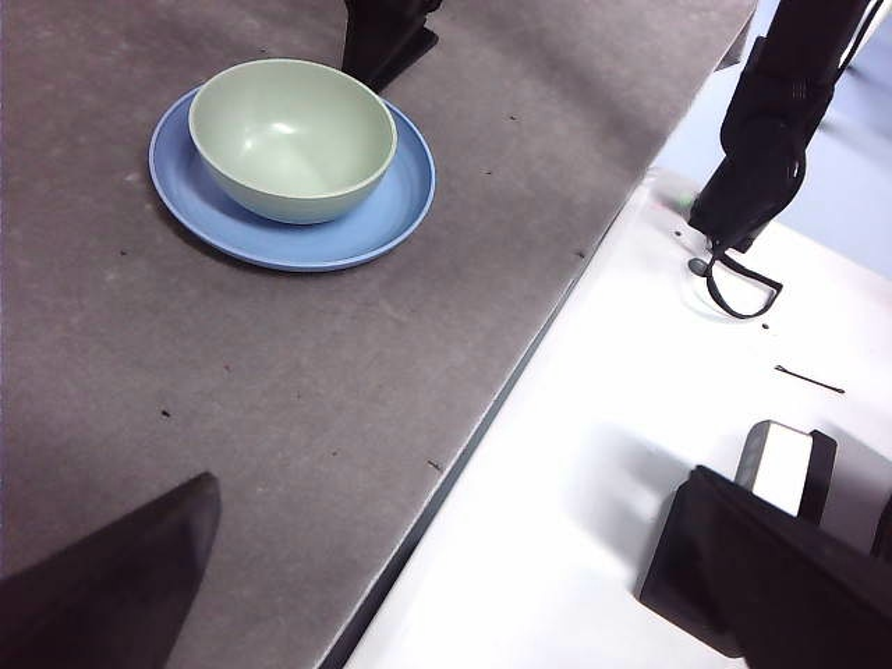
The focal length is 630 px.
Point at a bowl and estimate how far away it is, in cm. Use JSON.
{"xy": [296, 140], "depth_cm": 48.7}
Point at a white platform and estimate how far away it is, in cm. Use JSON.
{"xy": [646, 386], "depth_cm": 44.9}
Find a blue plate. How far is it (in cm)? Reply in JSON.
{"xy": [351, 240], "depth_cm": 45.7}
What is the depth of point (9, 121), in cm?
45.5
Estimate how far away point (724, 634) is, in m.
0.350
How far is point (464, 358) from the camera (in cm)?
42.9
